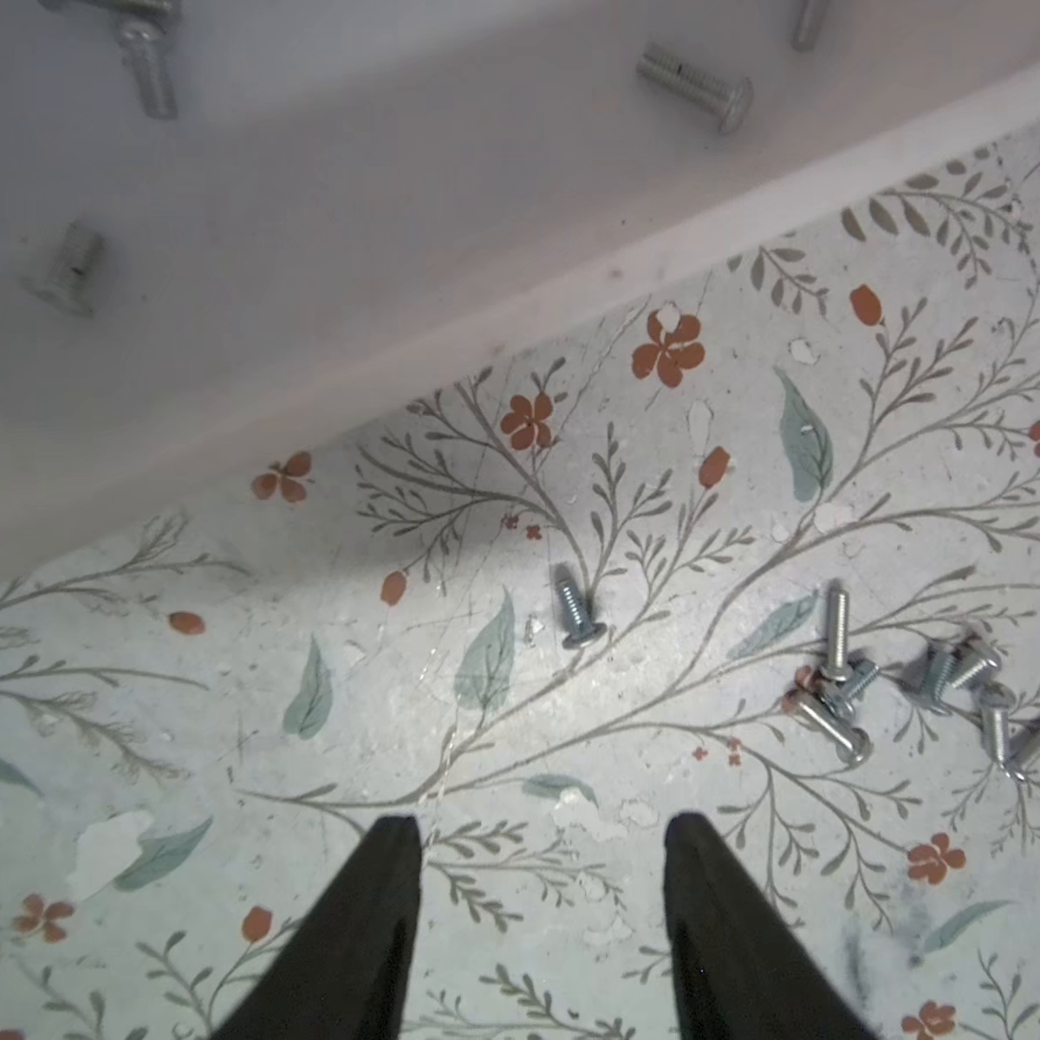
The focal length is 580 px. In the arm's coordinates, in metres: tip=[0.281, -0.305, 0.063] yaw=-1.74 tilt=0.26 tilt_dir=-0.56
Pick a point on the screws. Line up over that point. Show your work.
Screws: pixel (577, 614)
Spot straight below the gripper: (534, 669)
Offset right in the picture ≈ 0.011 m
Offset up in the picture ≈ 0.014 m
Picture right, in the arm's axes = (cos(yaw), sin(yaw)) = (cos(-1.74), sin(-1.74)) = (-0.168, -0.986)
Picture up, in the arm's axes = (-sin(yaw), cos(yaw)) = (0.986, -0.168)
Move = offset right * picture right + offset up * picture up = 0.011 * (-0.168, -0.986) + 0.014 * (0.986, -0.168) = (0.012, -0.013) m
Target = tip + move = (0.281, -0.305) + (0.012, -0.013) = (0.293, -0.318) m
Distance to move = sqrt(0.012^2 + (-0.013)^2) = 0.018 m
Already lined up (within 0.02 m)? 0.018 < 0.02, so yes
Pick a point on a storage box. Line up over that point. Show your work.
Storage box: pixel (389, 224)
Spot straight below the gripper: (534, 669)
Offset right in the picture ≈ -0.029 m
Offset up in the picture ≈ 0.099 m
Picture right, in the arm's axes = (cos(yaw), sin(yaw)) = (cos(-1.74), sin(-1.74)) = (-0.168, -0.986)
Picture up, in the arm's axes = (-sin(yaw), cos(yaw)) = (0.986, -0.168)
Move = offset right * picture right + offset up * picture up = -0.029 * (-0.168, -0.986) + 0.099 * (0.986, -0.168) = (0.102, 0.012) m
Target = tip + move = (0.281, -0.305) + (0.102, 0.012) = (0.383, -0.293) m
Distance to move = sqrt(0.102^2 + 0.012^2) = 0.103 m
Already lined up (within 0.02 m)? 0.103 >= 0.02, so no
